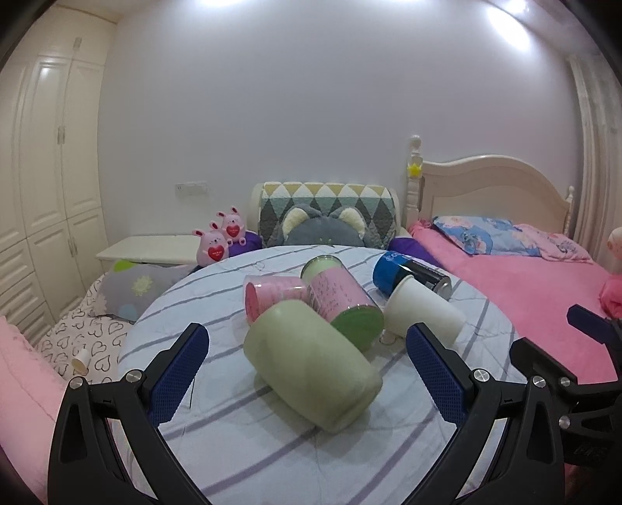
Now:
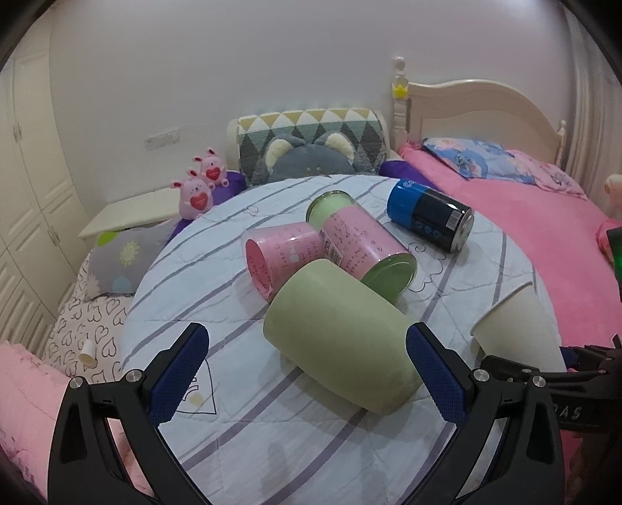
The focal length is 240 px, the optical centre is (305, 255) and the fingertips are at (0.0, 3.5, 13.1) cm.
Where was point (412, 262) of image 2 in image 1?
[378, 315]
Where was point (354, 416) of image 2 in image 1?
[306, 433]
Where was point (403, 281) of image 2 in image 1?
[374, 334]
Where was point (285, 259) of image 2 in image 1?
[274, 302]
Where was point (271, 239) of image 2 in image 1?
[266, 285]
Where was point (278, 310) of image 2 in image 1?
[255, 333]
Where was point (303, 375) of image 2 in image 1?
[271, 393]
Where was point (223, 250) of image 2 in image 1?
[228, 292]
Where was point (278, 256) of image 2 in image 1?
[269, 299]
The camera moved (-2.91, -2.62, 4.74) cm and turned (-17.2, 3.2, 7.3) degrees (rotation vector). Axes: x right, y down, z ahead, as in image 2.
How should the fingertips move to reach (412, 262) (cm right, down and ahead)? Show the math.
Match in image 1: (378, 315)
Lens distortion: small
Corrected for the turn = (378, 315) rotated by (17.2, -3.2, -7.3) degrees = (364, 233)
Shift in x = 364 - 412 = -48 px
Pixels from centre = 364 - 305 = 59 px
Depth = (focal length · move right - pixels from centre · move ahead) / shift = (240 · (-2.91) - 59 · 4.74) / (-48) = (-698.4 - 279.66) / (-48) = -978.06 / (-48) = 20.4 cm
Right of the camera ≈ 9.8 cm
Down from the camera ≈ 0.7 cm
Offset = (right, down, depth) - fingertips = (9.8, 0.7, 20.4) - (0.0, 3.5, 13.1) = (9.8, -2.8, 7.3) cm
Between the fingers? no
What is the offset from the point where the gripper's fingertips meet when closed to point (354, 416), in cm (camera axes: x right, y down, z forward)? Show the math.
Match in image 1: (306, 433)
Lens distortion: large, but it mostly cancels out here
Corrected for the turn = (306, 433) rotated by (17.2, -3.2, -7.3) degrees = (308, 339)
Shift in y = 339 - 416 = -77 px
Pixels from centre = 339 - 255 = 84 px
Depth = (focal length · move down - pixels from centre · move ahead) / shift = (240 · (-2.62) - 84 · 4.74) / (-77) = (-628.8 - 398.16) / (-77) = -1026.96 / (-77) = 13.3 cm
Right of the camera ≈ 3.3 cm
Down from the camera ≈ 10.9 cm
Offset = (right, down, depth) - fingertips = (3.3, 10.9, 13.3) - (0.0, 3.5, 13.1) = (3.3, 7.4, 0.2) cm
Between the fingers? no
